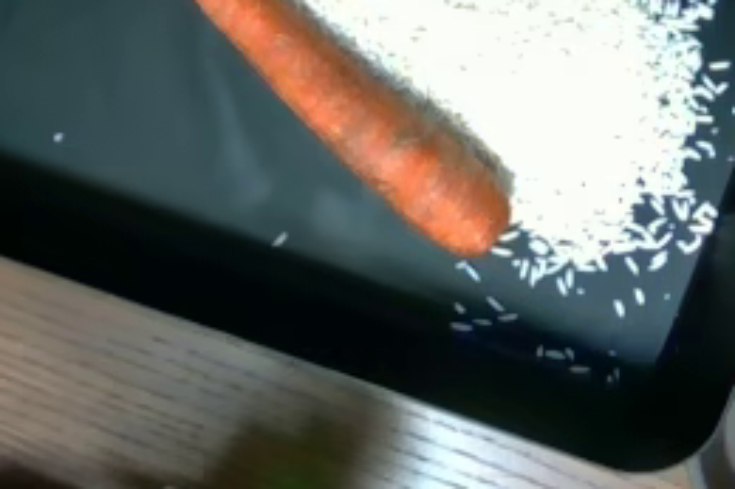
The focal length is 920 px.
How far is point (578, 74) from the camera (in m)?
0.282
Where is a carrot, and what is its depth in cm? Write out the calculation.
Pixel: (380, 134)
Edges: (303, 118), (357, 60)
Apparent size = sqrt((357 - 303)^2 + (118 - 60)^2) = 79 px
True size ≈ 2.4 cm
Distance = focal length * true size / apparent size = 920 * 2.4 / 79 = 27.9 cm
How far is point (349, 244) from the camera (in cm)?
29.8
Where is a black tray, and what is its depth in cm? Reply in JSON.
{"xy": [24, 49], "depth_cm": 29.9}
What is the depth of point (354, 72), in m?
0.275
